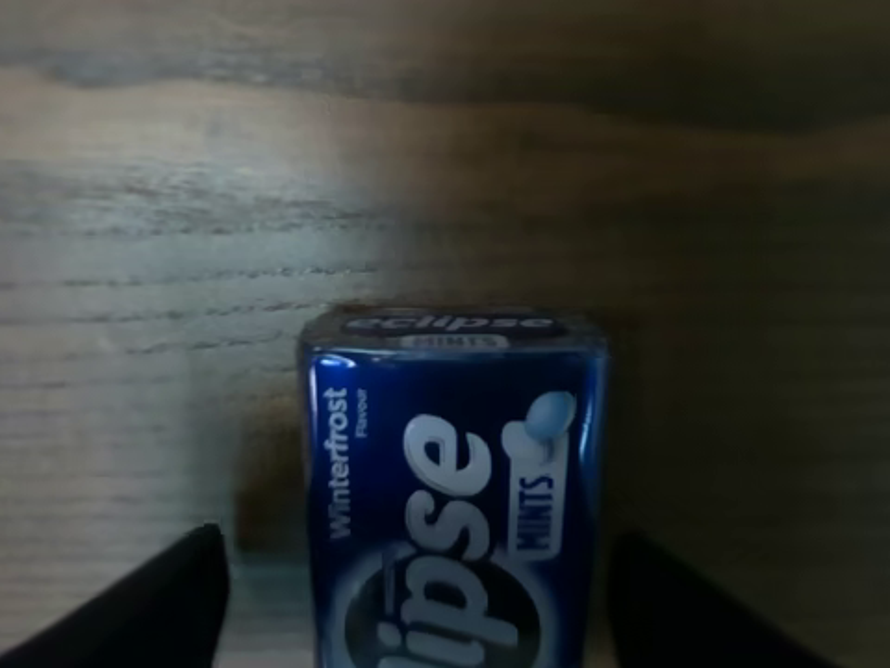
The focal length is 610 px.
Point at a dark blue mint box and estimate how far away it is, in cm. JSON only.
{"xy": [453, 396], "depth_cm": 7.6}
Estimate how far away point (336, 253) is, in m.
0.093
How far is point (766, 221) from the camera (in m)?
0.093
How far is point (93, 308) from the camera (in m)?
0.094
